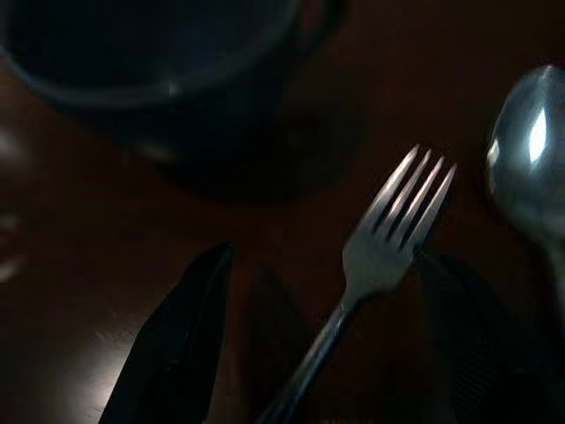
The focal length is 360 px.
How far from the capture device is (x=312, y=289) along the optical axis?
127 millimetres

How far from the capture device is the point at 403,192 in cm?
14.1

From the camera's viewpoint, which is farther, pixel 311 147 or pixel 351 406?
pixel 311 147

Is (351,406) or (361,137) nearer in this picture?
(351,406)

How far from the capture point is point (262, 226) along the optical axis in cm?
14.0

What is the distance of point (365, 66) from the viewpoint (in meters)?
0.164

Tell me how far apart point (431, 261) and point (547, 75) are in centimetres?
10.4

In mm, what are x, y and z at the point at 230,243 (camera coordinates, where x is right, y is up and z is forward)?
(-20, -14, 135)

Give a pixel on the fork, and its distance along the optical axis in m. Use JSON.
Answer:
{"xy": [389, 238], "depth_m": 0.133}

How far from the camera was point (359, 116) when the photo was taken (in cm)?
15.6

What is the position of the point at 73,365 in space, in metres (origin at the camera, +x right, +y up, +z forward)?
(-0.073, -0.055, 0.123)

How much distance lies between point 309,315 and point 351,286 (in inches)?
0.71

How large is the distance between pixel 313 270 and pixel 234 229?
0.035m

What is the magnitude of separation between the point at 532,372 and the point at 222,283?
2.69 inches

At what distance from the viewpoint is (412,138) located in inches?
5.96

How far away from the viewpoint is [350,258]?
13.1 cm

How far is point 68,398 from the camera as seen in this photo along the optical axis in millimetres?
120
